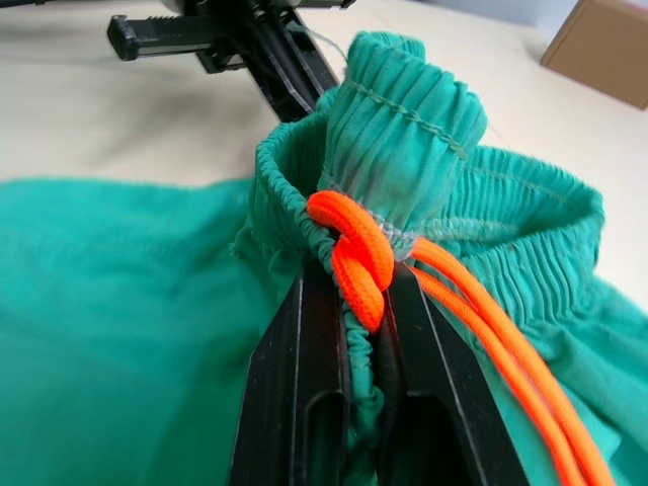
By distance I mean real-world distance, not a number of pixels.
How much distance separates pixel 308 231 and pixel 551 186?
0.089 meters

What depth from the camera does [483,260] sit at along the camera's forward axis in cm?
10.9

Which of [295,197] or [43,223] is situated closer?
[295,197]

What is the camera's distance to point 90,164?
0.201 meters

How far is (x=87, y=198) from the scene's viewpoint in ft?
0.583

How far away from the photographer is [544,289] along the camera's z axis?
109mm

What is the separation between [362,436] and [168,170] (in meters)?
0.187

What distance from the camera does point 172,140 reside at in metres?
0.228

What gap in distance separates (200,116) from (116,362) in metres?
0.167

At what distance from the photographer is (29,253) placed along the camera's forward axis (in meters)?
0.153

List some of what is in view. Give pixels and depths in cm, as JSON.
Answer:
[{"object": "orange drawstring knot", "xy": [354, 254], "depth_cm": 7.0}]

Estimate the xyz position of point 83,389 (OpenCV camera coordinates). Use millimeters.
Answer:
(-75, 47, 122)

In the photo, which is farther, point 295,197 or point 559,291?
point 559,291

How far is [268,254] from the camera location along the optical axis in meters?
0.126

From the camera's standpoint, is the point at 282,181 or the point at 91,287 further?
the point at 91,287

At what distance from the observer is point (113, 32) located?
16.1cm

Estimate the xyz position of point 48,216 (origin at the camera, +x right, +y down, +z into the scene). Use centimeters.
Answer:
(-11.7, -1.0, 16.7)
